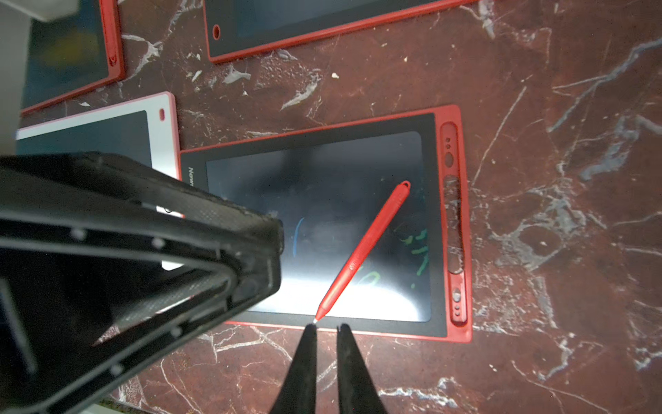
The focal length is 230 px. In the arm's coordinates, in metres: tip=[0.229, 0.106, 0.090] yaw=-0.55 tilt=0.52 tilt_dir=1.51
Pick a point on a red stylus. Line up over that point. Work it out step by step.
Red stylus: at (401, 193)
Where the gripper would land: (353, 277)
Gap right in the picture ≈ 0.032 m
Gap up in the picture ≈ 0.057 m
Picture right, in the arm's axes = (cos(yaw), sin(yaw)) = (cos(-0.55), sin(-0.55)) = (0.853, -0.523)
Picture up, in the arm's axes = (-sin(yaw), cos(yaw)) = (0.523, 0.853)
Move = gap right · picture right + gap up · picture up = 0.032 · (0.853, -0.523) + 0.057 · (0.523, 0.853) = (0.057, 0.032) m
Goal = tip + move = (0.229, 0.106) + (0.057, 0.032) = (0.286, 0.138) m
Distance to move = √(0.057² + 0.032²) = 0.065 m
Already lined up (within 0.02 m)? 0.065 ≥ 0.02, so no
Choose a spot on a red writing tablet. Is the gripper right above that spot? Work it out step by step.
Red writing tablet: at (320, 177)
Where the gripper would land: (353, 277)
Gap right in the picture ≈ -0.025 m
Gap up in the picture ≈ 0.068 m
Picture right, in the arm's axes = (cos(yaw), sin(yaw)) = (cos(-0.55), sin(-0.55)) = (0.853, -0.523)
Picture up, in the arm's axes = (-sin(yaw), cos(yaw)) = (0.523, 0.853)
Move = gap right · picture right + gap up · picture up = -0.025 · (0.853, -0.523) + 0.068 · (0.523, 0.853) = (0.014, 0.071) m
Goal = tip + move = (0.229, 0.106) + (0.014, 0.071) = (0.243, 0.177) m
Distance to move = √(0.014² + 0.071²) = 0.072 m
Lined up (within 0.02 m)? 0.072 ≥ 0.02, so no
